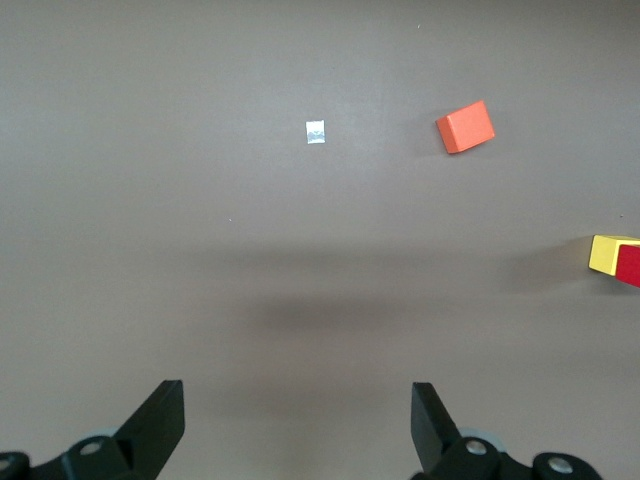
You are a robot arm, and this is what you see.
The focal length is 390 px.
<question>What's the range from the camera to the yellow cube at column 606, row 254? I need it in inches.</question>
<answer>20.9 inches</answer>
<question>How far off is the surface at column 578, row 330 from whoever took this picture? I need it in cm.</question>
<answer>58.1 centimetres</answer>
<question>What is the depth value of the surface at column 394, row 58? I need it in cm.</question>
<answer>50.7 centimetres</answer>
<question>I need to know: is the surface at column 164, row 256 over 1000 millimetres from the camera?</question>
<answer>no</answer>
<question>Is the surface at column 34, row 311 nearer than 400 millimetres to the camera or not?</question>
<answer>no</answer>
